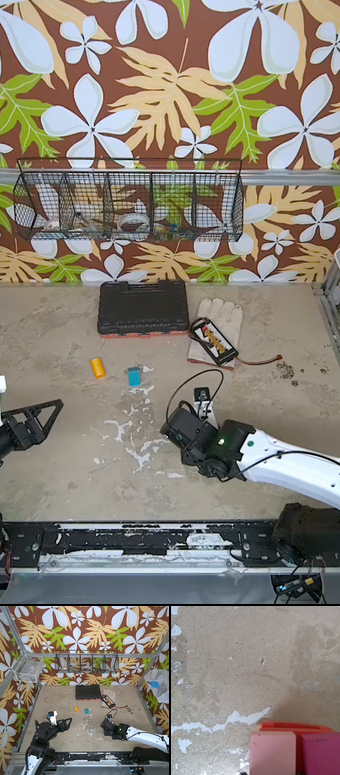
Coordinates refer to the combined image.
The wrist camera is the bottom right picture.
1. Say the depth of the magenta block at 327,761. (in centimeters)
8 cm.
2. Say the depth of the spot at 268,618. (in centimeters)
18 cm.
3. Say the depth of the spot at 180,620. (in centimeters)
19 cm.
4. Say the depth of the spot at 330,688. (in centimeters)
16 cm.
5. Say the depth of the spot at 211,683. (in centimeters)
18 cm.
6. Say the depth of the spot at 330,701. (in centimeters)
16 cm.
